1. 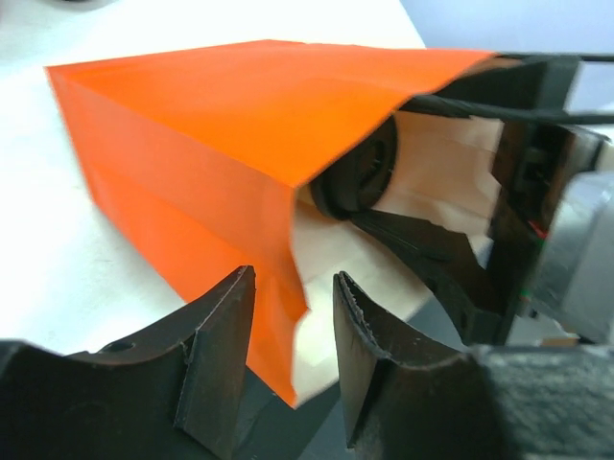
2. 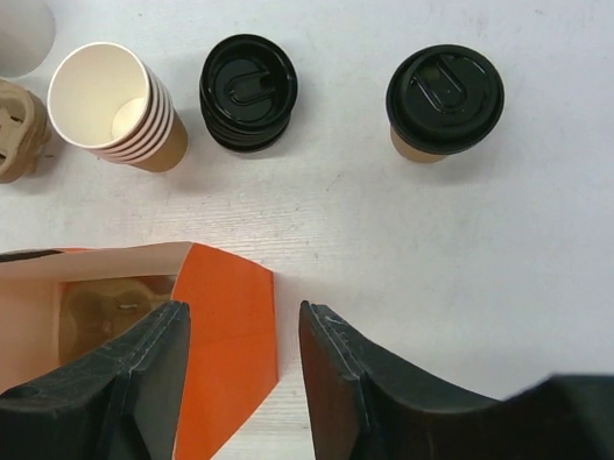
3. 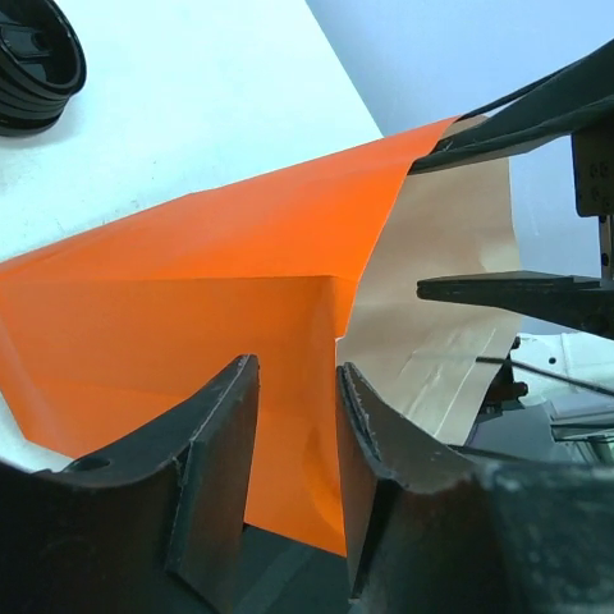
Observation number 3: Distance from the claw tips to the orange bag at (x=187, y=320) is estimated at 5.7 cm.
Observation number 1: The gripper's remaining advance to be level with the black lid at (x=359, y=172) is 10.3 cm.
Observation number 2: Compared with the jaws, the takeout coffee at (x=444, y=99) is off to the right.
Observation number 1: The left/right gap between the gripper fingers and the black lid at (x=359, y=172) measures 3.9 cm right.
